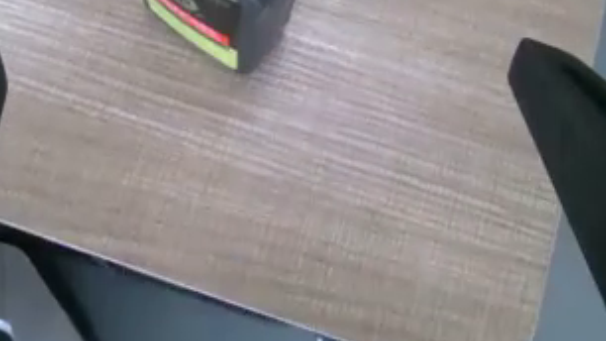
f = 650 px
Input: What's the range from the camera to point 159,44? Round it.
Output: Somewhere near 30 cm.
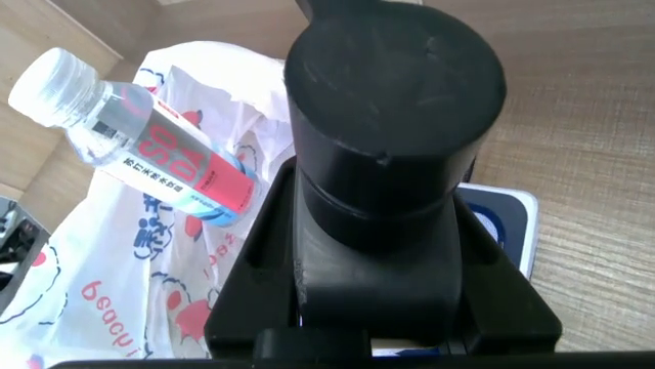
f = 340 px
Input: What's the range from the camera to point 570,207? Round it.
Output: Somewhere near 22 cm.
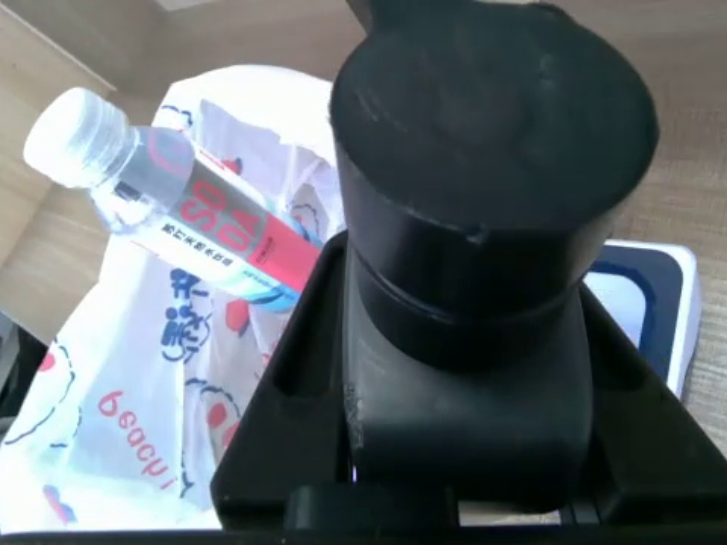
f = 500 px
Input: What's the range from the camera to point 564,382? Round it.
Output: Somewhere near 7 cm.
